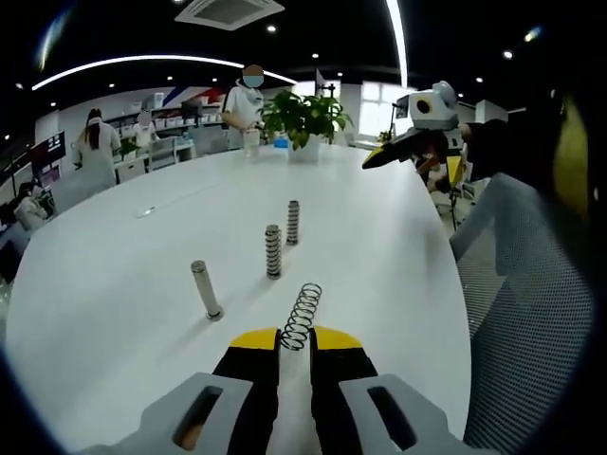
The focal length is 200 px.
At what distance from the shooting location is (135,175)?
192.1cm

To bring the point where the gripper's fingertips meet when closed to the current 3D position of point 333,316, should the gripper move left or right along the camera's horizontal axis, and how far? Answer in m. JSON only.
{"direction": "right", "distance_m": 0.028}

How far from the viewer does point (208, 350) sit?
0.13 metres

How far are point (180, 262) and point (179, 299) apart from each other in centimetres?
6.6

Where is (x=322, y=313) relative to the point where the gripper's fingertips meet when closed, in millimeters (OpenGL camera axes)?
(19, -13, -58)

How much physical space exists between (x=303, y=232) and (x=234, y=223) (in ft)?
0.38

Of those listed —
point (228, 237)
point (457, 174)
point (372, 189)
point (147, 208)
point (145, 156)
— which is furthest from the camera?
point (145, 156)

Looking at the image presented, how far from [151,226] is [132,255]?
0.10 meters

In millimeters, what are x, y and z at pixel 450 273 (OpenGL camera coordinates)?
(212, -53, -219)

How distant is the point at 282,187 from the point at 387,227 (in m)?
0.28

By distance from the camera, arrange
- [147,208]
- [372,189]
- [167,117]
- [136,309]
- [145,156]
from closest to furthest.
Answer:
[136,309] → [147,208] → [372,189] → [145,156] → [167,117]

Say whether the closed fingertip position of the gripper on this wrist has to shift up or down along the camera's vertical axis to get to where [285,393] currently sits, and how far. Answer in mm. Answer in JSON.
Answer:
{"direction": "down", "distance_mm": 51}

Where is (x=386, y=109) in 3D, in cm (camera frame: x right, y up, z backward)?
(209.1, 300.4, -375.3)

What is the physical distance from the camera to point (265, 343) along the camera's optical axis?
84 mm

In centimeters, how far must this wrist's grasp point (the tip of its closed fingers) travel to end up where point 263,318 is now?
6.3

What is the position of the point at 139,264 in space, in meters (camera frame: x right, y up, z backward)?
(-0.217, -0.040, -0.210)

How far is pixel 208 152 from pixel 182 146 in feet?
1.50

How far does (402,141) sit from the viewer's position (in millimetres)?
268

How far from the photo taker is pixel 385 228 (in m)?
0.32

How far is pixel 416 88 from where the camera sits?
3.20 m

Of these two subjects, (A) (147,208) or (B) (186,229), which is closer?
(B) (186,229)

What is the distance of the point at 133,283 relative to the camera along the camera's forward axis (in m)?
0.18

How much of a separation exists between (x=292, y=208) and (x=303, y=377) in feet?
0.61

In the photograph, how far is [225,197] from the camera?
0.43m

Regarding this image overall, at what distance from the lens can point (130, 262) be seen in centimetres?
21.1

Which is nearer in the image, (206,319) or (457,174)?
(206,319)
